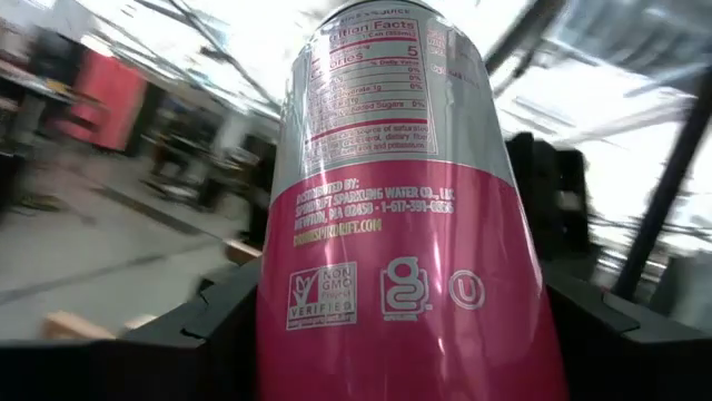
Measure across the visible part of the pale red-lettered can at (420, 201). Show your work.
Actual size ≈ 5.7 cm
Endpoints: (272, 201), (518, 201)
Size in pixels = 518 − 272 = 246 px
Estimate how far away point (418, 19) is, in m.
0.095
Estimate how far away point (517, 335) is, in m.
0.064
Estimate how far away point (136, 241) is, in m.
3.457
